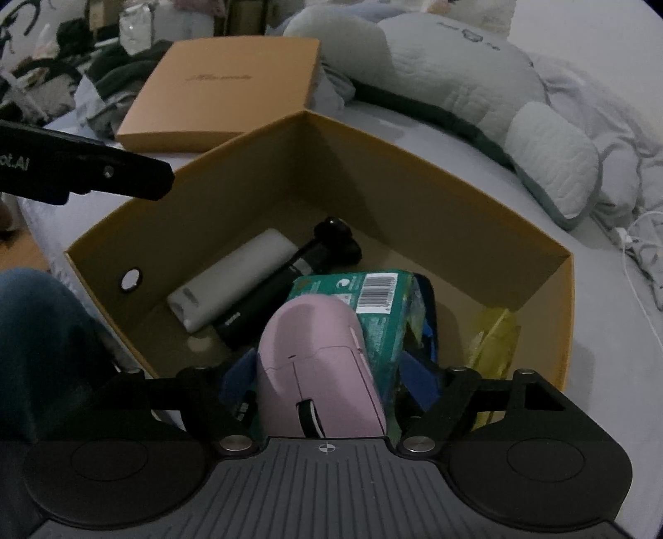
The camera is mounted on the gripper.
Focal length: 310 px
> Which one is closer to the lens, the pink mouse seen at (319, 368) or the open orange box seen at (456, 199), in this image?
the pink mouse
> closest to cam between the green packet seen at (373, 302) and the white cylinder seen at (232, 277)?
the green packet
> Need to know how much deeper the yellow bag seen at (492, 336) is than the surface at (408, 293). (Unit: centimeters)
5.1 cm
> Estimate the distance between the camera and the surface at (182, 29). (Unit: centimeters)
86.4 cm
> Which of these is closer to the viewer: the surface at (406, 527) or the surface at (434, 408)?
the surface at (406, 527)
